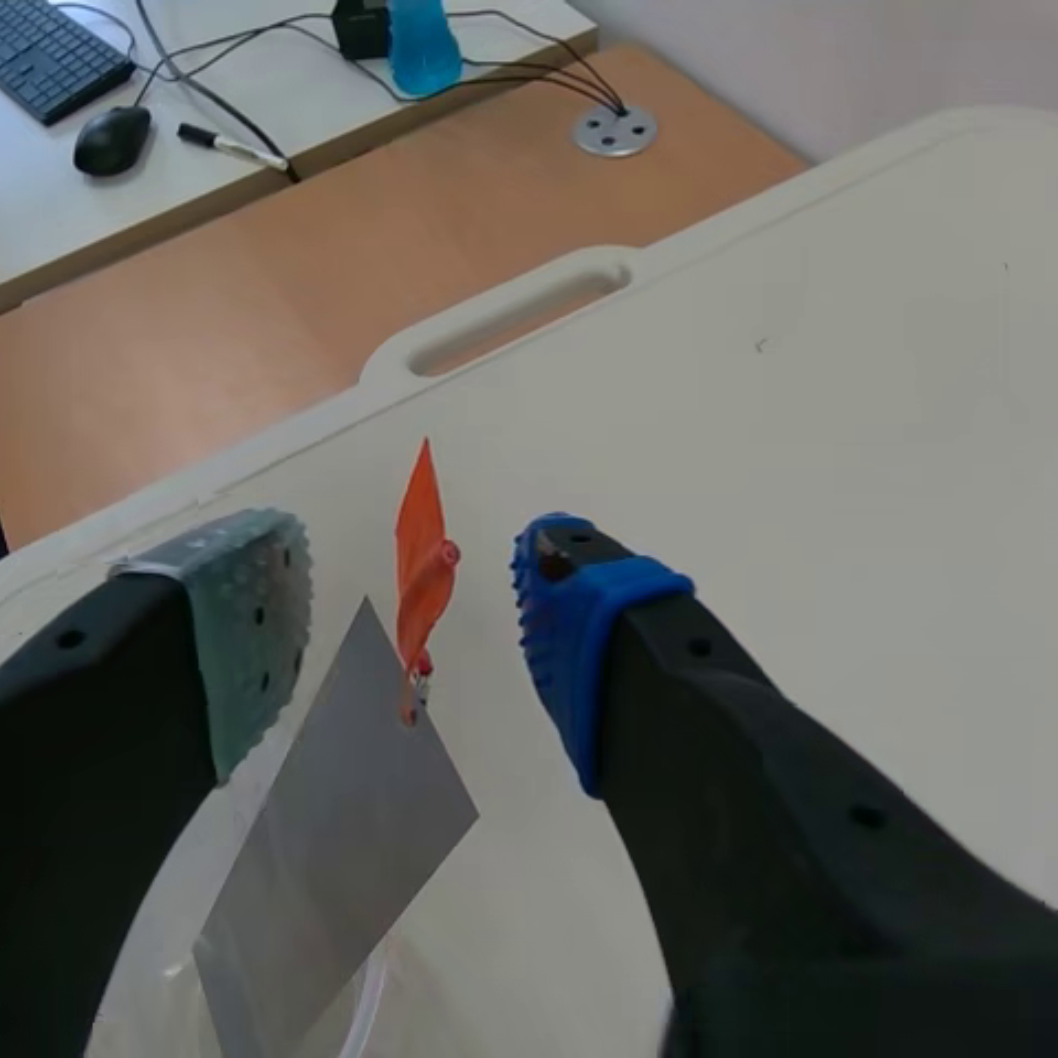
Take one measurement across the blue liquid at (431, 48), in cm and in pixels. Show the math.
Actual span ≈ 6.1 cm
Endpoints: (391, 48), (457, 48)
Span in pixels = 457 − 391 = 66 px
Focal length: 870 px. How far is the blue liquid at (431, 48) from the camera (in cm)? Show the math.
Depth = focal length × actual span / span in pixels = 870 × 6.1 / 66 = 80.4 cm
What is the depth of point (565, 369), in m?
0.33
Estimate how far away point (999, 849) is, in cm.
22.9
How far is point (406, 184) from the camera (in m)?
0.76
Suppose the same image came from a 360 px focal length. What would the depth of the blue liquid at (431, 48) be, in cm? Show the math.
Depth = focal length × actual span / span in pixels = 360 × 6.1 / 66 = 33.3 cm
